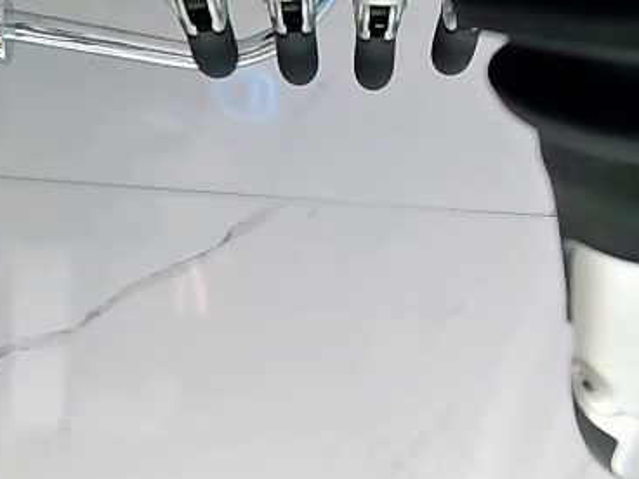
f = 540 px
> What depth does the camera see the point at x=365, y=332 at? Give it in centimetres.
66.4 centimetres
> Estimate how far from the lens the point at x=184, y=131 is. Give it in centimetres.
51.4 centimetres
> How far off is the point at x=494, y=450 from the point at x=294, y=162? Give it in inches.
22.2 inches
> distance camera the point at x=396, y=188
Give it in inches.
23.6 inches
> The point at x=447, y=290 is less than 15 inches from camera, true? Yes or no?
no
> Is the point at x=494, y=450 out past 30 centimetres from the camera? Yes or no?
yes
